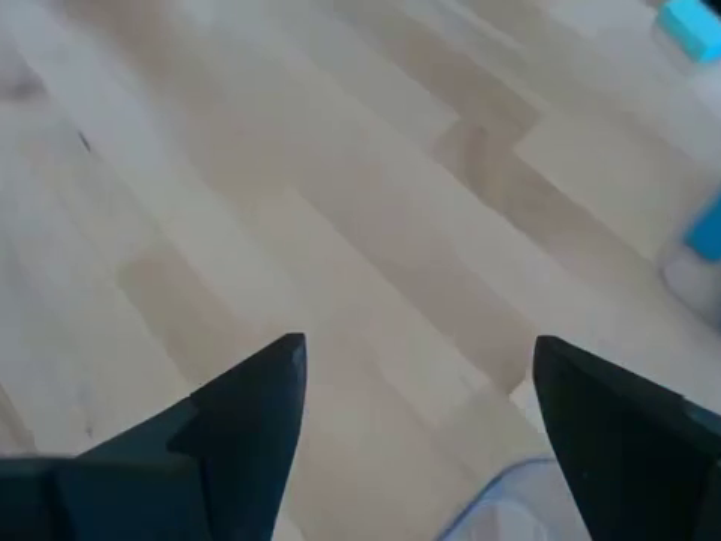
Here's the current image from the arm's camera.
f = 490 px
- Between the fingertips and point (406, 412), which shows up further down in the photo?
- point (406, 412)
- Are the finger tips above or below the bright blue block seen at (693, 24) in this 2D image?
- below
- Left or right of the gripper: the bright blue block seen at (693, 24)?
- right
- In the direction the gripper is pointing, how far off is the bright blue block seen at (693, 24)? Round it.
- about 35 centimetres
